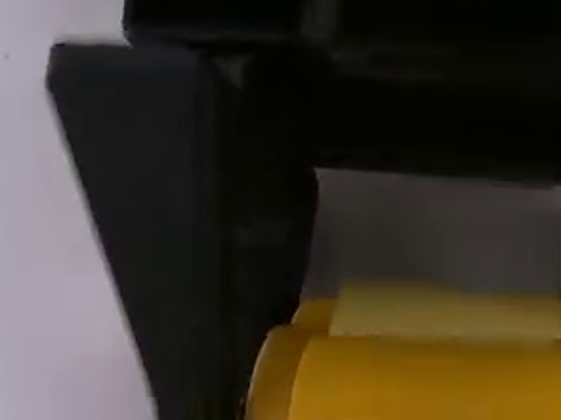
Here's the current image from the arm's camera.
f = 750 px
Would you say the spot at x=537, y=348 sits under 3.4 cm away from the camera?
no
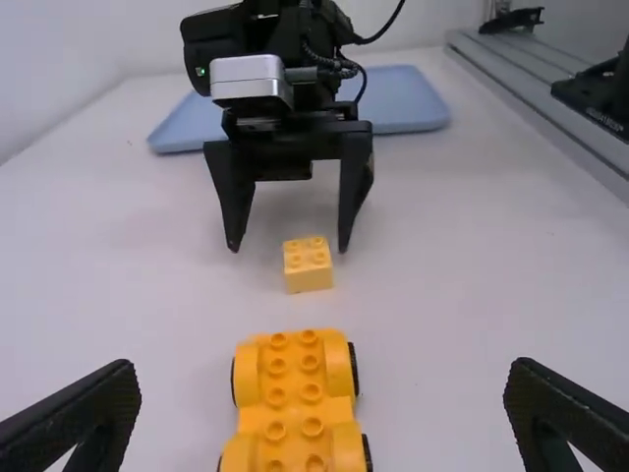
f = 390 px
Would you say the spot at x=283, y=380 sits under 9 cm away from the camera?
no
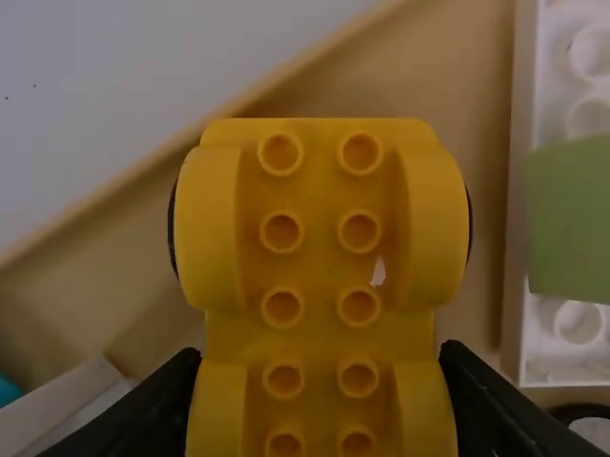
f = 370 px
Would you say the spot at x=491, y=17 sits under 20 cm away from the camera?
yes
